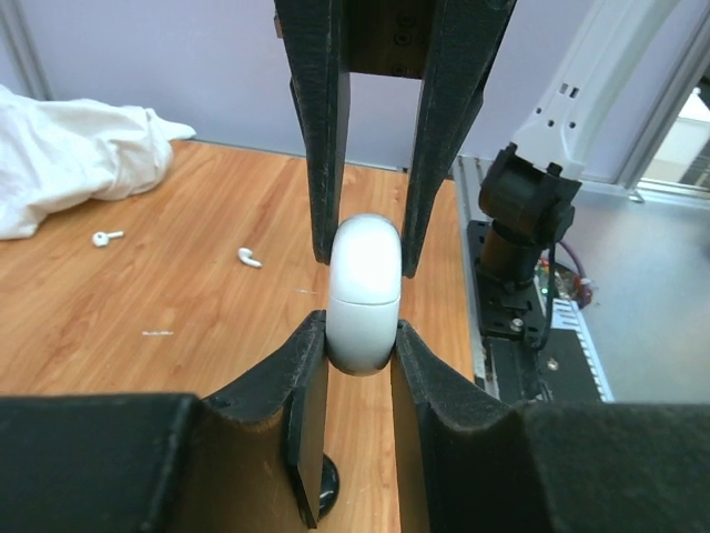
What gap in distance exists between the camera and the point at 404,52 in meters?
0.154

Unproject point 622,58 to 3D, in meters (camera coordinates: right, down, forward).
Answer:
(0.212, -0.172, 0.347)

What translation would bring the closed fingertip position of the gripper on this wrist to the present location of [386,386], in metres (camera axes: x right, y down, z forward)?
(0.022, 0.083, 0.230)

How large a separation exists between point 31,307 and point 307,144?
413 mm

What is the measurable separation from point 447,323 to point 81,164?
1.480 feet

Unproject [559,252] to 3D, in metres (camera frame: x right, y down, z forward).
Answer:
(0.256, -0.023, 0.559)

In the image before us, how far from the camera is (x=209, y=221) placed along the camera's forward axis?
532mm

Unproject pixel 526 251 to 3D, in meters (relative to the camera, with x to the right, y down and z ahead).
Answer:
(0.173, -0.020, 0.454)

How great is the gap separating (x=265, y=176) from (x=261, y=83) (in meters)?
0.188

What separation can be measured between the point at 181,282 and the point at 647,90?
2.311 ft

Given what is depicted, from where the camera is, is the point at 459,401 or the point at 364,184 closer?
the point at 459,401

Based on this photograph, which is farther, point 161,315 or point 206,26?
point 206,26

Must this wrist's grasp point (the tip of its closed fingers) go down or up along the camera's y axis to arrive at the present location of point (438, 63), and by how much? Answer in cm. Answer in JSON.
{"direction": "up", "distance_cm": 7.1}

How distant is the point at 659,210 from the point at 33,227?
0.866 m

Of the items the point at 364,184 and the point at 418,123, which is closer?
the point at 418,123

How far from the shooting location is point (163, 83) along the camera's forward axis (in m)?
0.725

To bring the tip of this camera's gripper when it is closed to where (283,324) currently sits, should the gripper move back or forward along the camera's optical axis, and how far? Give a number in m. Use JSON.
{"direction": "forward", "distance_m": 0.271}

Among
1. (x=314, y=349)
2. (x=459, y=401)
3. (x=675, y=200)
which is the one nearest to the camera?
(x=459, y=401)

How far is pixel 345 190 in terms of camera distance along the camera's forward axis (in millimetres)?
621

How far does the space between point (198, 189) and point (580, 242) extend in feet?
1.725

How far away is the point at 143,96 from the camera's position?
0.742m

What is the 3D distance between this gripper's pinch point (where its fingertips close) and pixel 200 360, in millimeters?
277

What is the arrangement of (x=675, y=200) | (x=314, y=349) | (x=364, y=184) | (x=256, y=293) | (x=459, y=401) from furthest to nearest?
(x=675, y=200) → (x=364, y=184) → (x=256, y=293) → (x=314, y=349) → (x=459, y=401)

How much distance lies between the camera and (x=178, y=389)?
0.355 meters

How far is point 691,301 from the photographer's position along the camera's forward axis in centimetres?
51.6

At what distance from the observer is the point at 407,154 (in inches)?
29.80

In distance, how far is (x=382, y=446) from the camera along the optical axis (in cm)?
33.7
